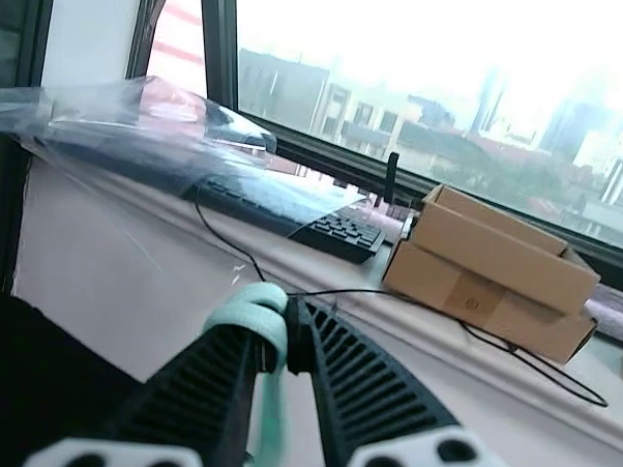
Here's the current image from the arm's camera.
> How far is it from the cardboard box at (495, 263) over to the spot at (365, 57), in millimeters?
around 396mm
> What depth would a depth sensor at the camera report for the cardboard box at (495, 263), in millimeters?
around 375mm
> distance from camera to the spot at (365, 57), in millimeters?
around 655mm
